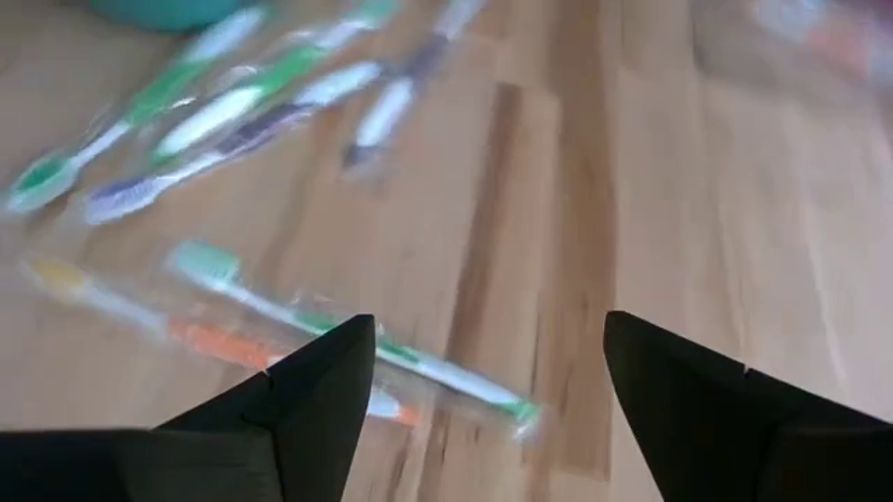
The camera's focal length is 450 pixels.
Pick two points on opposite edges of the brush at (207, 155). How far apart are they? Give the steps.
True span ≈ 18.3 cm
Endpoints: (84, 216), (382, 69)
Apparent span = √((382 − 84)² + (216 − 69)²) = 332 px
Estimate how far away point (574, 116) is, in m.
0.307
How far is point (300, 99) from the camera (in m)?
0.270
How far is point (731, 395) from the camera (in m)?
0.065
